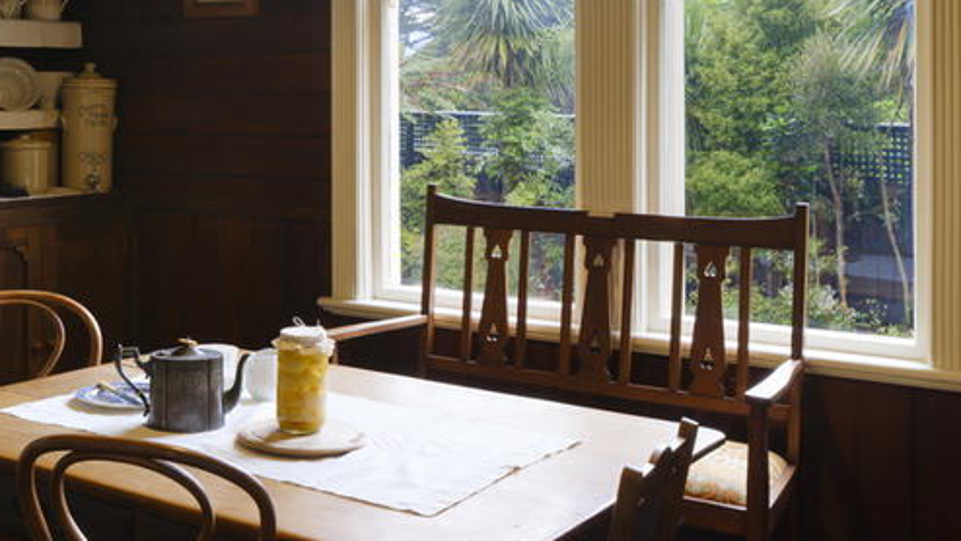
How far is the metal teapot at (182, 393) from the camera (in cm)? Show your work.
Endpoints: (112, 359), (250, 358)
Real span: about 21.2 cm
Apparent span = sqrt((250 - 112)^2 + (359 - 358)^2) = 138 px
Focal length: about 1390 px
Distance = focal length * real span / apparent span = 1390 * 21.2 / 138 = 213.5 cm
